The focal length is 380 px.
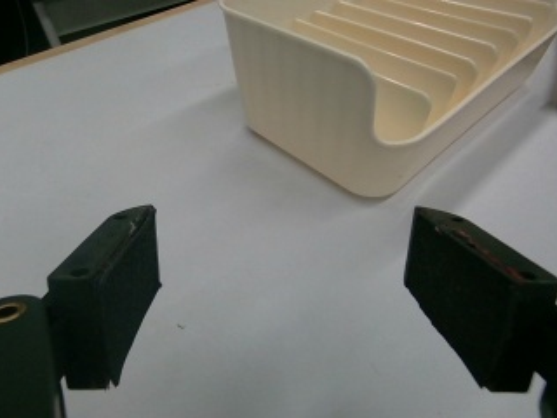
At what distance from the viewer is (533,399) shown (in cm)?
16.0

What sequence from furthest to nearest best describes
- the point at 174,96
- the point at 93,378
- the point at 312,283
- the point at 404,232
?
the point at 174,96 > the point at 404,232 > the point at 312,283 > the point at 93,378

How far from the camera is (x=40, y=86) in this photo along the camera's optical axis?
1.117 ft

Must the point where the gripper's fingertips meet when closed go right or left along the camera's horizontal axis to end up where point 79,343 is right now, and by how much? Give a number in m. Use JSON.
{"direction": "left", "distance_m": 0.035}

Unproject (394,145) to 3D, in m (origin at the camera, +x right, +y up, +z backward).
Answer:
(0.059, 0.032, -0.198)

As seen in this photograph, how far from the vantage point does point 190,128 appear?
0.963 ft

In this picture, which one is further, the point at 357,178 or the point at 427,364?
the point at 357,178

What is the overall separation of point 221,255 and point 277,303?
0.043 m

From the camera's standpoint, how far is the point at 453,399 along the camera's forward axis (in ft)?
0.534

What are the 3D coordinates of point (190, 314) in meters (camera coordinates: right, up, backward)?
(-0.044, -0.053, -0.187)

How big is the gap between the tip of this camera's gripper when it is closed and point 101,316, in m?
0.061

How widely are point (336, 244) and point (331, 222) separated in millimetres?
17

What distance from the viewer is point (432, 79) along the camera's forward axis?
0.228 m

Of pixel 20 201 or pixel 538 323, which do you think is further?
pixel 20 201

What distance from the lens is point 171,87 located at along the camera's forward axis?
33.5 cm

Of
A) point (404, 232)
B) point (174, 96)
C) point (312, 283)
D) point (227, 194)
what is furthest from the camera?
point (174, 96)

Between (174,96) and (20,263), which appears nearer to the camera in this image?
(20,263)

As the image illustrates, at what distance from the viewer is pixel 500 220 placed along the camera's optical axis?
0.754 feet

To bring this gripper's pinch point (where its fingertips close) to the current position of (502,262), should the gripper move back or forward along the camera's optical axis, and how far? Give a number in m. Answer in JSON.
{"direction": "back", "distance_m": 0.038}

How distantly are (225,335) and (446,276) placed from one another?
119mm

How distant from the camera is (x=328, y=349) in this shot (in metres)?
0.176

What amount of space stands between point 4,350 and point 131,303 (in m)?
0.027

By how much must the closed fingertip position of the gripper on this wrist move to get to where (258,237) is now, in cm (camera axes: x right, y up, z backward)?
(-1.2, -0.9, -10.6)

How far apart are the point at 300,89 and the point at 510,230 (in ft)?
0.471

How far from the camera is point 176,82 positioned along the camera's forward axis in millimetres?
341

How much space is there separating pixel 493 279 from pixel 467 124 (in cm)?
22.2

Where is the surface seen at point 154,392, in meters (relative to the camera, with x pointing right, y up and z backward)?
(-0.055, -0.081, -0.161)
